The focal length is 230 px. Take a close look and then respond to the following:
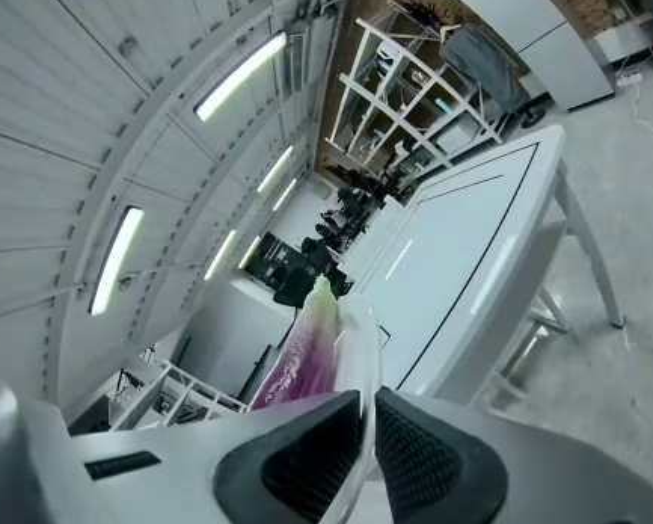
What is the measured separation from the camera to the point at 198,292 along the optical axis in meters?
5.403

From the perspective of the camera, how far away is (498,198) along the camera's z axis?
1.154 ft

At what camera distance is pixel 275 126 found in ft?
13.974

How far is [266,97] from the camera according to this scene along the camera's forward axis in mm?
3266

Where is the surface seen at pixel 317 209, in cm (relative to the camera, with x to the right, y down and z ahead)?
(-24.6, -134.8, 581.7)

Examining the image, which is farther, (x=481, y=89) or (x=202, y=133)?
(x=202, y=133)

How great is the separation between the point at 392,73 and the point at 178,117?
2.426 metres

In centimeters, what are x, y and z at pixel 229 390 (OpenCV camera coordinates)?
(-286.4, 356.9, 583.7)

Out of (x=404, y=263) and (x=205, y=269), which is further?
(x=205, y=269)

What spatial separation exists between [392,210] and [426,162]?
3246 millimetres

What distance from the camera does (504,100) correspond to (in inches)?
60.47

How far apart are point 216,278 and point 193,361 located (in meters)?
2.480

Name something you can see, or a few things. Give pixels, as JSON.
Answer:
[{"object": "eggplant", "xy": [306, 349]}]

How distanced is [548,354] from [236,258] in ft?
19.341

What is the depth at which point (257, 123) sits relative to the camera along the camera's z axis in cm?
348.5

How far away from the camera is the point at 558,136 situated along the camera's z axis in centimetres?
26.4

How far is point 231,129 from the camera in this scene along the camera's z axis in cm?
315.1

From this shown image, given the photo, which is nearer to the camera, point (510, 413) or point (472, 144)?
point (510, 413)
